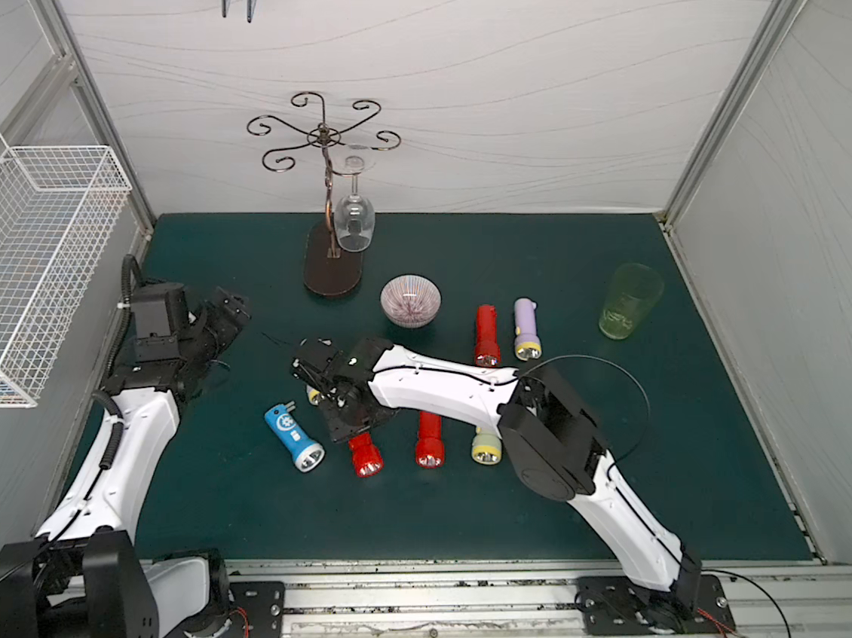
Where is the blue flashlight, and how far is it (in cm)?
(305, 455), 85.4 cm
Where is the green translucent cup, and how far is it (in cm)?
(636, 285), 98.4 cm
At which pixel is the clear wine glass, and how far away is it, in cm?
(353, 214), 90.8 cm
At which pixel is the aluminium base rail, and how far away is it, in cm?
(779, 609), 68.1 cm
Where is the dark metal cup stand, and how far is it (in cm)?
(329, 140), 92.1 cm
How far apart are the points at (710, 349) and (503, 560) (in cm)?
55.9
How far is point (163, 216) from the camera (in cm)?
125.7
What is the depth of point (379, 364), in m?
0.673
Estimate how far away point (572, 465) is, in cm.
56.4
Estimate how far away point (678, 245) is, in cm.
125.7
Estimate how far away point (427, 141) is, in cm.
113.0
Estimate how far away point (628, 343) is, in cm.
104.1
